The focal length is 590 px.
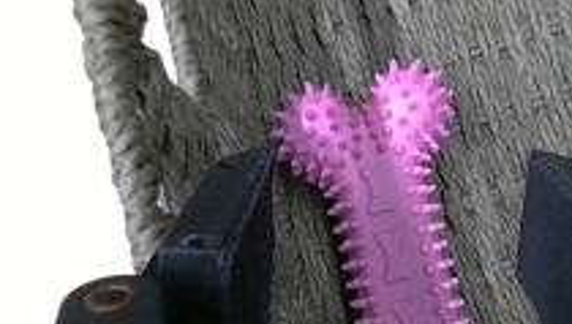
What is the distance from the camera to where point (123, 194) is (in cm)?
9.2

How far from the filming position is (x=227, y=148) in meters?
0.16

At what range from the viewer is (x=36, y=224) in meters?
0.24

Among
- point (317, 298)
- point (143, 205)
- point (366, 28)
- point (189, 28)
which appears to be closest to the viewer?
point (143, 205)

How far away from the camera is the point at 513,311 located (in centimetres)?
19.2

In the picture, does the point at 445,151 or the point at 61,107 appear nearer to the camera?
the point at 445,151

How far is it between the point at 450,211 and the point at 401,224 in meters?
0.03

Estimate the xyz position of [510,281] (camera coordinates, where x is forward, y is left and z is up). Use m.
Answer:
(0.193, -0.075, -0.040)

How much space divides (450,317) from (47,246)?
155mm

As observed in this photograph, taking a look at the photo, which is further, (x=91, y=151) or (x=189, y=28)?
(x=91, y=151)

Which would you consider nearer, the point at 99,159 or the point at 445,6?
the point at 445,6

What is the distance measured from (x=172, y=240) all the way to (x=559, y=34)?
0.18 metres

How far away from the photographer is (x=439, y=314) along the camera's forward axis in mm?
171

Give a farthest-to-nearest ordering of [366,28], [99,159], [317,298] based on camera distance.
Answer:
1. [99,159]
2. [366,28]
3. [317,298]

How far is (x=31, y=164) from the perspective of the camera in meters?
0.24

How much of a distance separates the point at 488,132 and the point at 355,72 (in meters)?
0.05

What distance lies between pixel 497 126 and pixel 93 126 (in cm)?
15.3

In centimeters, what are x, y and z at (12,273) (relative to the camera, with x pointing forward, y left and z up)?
(24.0, 10.5, -4.3)

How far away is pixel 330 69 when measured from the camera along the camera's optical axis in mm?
215

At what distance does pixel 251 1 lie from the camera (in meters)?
0.23

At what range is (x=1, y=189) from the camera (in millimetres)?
246

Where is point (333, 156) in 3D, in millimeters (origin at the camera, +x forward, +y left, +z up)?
(180, -15, 2)
